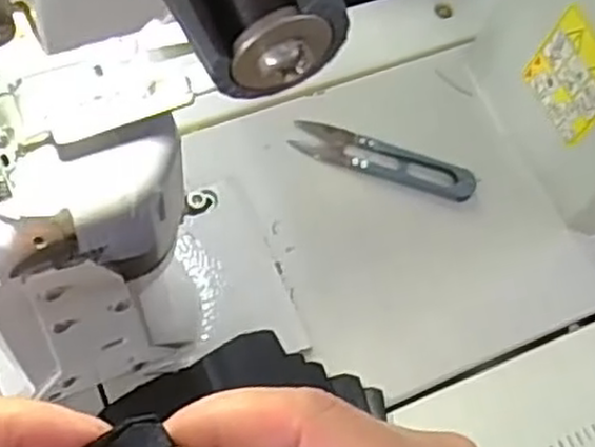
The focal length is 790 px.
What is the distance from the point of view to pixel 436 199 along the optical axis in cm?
43.2

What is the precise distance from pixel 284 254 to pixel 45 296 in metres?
0.181

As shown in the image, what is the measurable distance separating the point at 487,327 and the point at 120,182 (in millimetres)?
245

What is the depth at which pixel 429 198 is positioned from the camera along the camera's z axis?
0.432 meters

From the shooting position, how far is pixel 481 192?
17.22 inches

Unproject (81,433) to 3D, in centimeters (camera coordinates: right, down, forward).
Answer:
(-5.0, 4.9, 18.4)

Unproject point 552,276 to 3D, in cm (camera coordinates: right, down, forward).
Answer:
(13.8, 2.9, 43.0)

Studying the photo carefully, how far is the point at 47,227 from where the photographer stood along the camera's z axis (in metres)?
0.222

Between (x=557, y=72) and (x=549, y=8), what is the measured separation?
0.103 feet

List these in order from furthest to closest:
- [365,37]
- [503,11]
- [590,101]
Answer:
[365,37] → [503,11] → [590,101]

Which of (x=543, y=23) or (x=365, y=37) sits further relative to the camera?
(x=365, y=37)

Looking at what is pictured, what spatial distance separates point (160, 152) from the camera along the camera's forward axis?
233 mm

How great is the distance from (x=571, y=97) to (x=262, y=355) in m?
0.199

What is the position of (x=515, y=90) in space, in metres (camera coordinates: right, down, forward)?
(0.120, -0.073, 0.436)

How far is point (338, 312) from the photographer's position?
0.402 metres

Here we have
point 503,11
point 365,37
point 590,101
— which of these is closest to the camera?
point 590,101

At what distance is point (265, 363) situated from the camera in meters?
0.354

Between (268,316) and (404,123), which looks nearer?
(268,316)

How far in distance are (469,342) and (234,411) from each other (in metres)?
0.239

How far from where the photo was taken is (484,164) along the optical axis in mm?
444

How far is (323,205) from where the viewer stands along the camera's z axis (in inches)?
16.71

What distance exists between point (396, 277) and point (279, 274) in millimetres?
61
